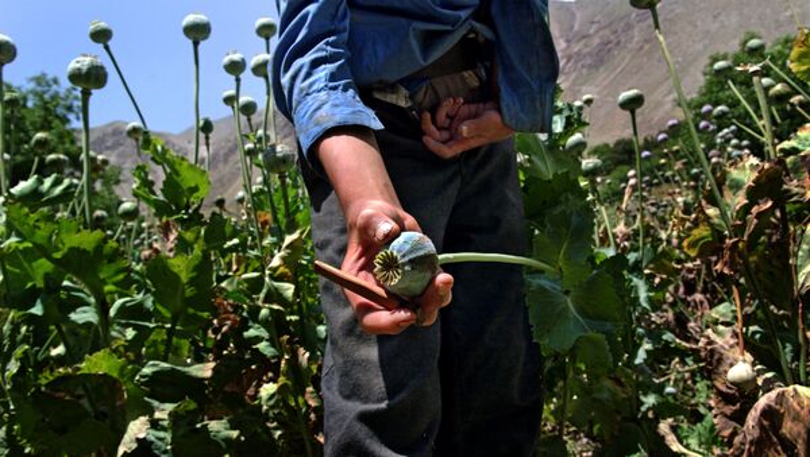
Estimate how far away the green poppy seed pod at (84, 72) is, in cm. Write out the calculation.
Edges: (66, 72), (107, 72)
True size ≈ 9.1 cm
Size in pixels = 107 - 66 = 41 px
Focal length ≈ 930 px
Distance = focal length · true size / size in pixels = 930 · 9.1 / 41 = 206.4 cm
